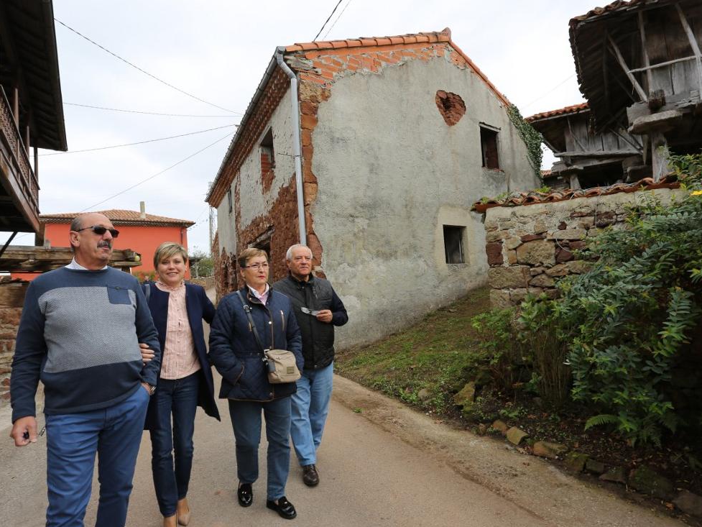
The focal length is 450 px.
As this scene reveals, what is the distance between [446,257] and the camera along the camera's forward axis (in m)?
10.4

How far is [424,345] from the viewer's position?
743 centimetres

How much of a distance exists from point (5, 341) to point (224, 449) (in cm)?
413

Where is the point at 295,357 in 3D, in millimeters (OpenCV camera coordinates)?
(-363, 620, 3026)

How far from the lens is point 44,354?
2.23 meters

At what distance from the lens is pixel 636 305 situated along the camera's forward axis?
9.73 feet

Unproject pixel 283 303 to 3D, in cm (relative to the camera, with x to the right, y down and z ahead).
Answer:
(-46, 27, 312)

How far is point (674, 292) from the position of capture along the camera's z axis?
2.71 m

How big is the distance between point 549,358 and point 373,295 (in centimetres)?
473

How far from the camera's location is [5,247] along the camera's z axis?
9.72m

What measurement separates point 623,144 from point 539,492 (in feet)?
37.3

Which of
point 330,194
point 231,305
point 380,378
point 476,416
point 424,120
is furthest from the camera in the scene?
point 424,120

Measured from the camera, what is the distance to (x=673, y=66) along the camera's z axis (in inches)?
313

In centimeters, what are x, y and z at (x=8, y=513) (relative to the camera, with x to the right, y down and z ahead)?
(-229, 167, 315)

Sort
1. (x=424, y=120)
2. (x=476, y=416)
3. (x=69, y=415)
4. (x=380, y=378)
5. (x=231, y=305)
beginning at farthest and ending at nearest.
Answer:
(x=424, y=120)
(x=380, y=378)
(x=476, y=416)
(x=231, y=305)
(x=69, y=415)

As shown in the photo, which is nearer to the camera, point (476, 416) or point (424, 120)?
point (476, 416)

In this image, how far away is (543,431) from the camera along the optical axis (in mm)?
3916

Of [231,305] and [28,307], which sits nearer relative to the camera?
[28,307]

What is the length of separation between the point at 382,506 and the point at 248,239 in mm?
9564

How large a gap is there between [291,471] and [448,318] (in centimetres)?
589

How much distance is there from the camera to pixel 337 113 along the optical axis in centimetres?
873

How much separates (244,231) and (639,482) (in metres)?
10.7

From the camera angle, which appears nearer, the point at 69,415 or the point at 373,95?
the point at 69,415
